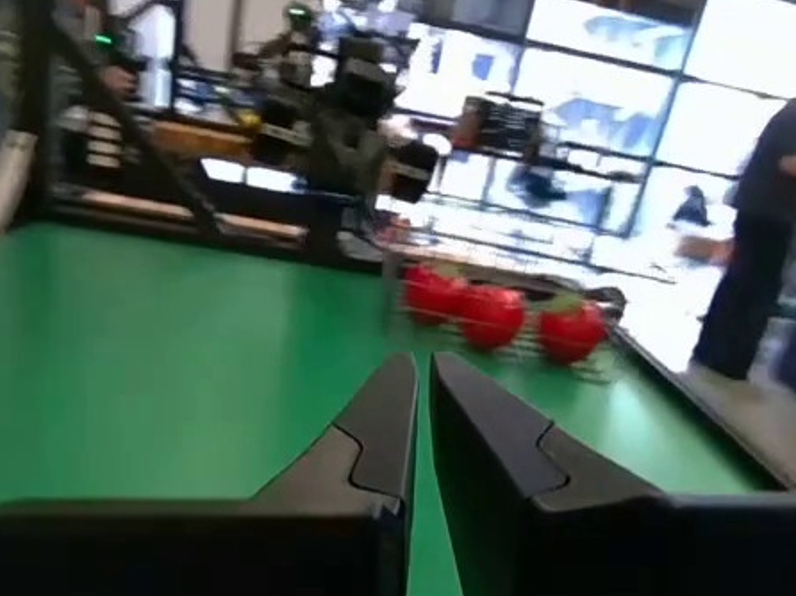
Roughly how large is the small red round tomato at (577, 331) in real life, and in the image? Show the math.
Real size ≈ 6.7 cm
Opposite edges: (541, 342), (603, 324)
Size in pixels = √((603 − 541)² + (342 − 324)²) = 65 px
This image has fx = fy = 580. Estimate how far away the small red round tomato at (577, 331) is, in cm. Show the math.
Distance from the camera = focal length × real size / size in pixels = 580 × 6.7 / 65 = 59.8 cm
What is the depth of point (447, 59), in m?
4.025
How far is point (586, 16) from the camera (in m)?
3.882
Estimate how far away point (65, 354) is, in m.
0.449
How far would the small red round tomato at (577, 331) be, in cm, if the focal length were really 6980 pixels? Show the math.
Distance from the camera = focal length × real size / size in pixels = 6980 × 6.7 / 65 = 719.5 cm
